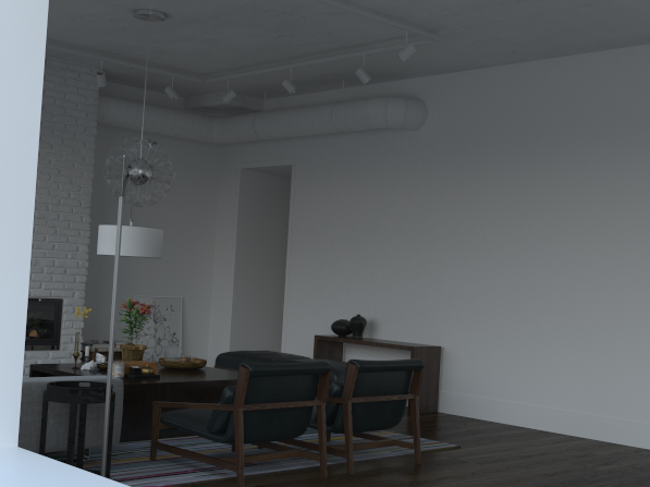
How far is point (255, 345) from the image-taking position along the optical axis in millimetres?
11733

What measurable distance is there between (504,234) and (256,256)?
398 cm

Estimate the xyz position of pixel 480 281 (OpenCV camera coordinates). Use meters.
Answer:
(1.42, 0.35, 8.75)

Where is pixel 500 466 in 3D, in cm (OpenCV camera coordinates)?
(117, 149, 640)

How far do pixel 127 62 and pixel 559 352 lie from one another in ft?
16.2

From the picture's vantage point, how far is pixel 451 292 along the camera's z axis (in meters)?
9.00

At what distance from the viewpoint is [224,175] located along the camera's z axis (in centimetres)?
1176

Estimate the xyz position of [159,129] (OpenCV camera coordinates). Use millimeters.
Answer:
(-1815, -1258, 10760)

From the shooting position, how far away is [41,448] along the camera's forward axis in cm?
534

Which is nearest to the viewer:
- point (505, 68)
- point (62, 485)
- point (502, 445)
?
point (62, 485)

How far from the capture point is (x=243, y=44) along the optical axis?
863 centimetres

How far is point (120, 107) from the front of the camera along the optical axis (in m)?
10.4

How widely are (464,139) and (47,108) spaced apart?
412cm

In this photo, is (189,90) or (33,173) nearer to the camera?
(33,173)

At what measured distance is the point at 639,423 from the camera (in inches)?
294

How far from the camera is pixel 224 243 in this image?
1167cm

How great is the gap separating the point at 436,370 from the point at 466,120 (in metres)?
2.36

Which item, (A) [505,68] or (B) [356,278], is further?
(B) [356,278]

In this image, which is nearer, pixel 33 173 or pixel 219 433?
pixel 33 173

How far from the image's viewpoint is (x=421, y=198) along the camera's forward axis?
936 cm

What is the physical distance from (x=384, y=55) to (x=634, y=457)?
13.3ft

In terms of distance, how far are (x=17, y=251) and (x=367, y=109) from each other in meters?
6.49

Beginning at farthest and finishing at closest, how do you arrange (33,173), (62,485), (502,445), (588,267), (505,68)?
1. (505,68)
2. (588,267)
3. (502,445)
4. (33,173)
5. (62,485)
